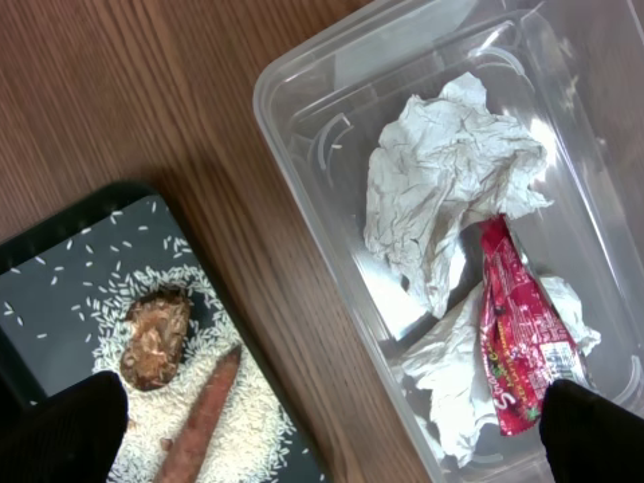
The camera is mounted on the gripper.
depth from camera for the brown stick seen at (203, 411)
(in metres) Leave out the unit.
0.292

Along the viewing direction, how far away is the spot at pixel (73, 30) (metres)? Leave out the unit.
0.285

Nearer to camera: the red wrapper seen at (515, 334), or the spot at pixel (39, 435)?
spot at pixel (39, 435)

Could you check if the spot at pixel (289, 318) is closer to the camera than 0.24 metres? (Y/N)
N.

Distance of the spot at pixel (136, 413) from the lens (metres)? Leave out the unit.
0.309

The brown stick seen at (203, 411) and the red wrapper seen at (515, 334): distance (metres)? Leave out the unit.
0.209

